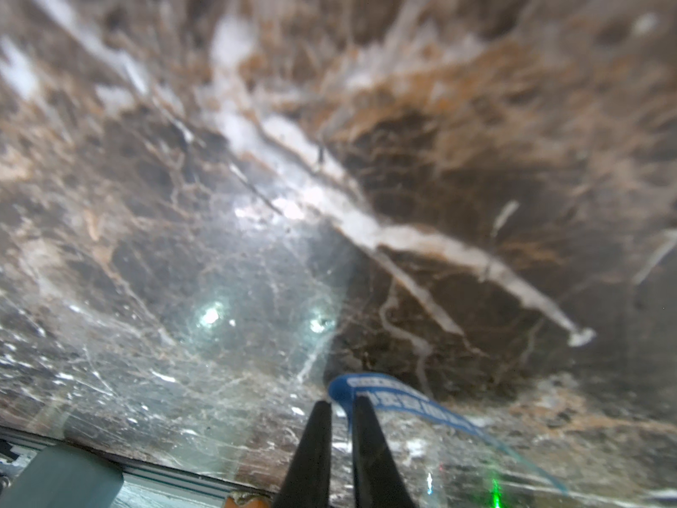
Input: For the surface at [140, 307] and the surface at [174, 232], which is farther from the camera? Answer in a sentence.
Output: That would be the surface at [140, 307].
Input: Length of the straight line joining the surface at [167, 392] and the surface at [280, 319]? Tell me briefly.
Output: Roughly 91 millimeters in a straight line.
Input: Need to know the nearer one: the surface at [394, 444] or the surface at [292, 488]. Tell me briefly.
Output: Going with the surface at [292, 488].
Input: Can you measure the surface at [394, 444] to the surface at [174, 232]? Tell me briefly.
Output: About 104 millimeters.
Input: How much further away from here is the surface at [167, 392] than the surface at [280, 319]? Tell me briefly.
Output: Roughly 52 millimeters.
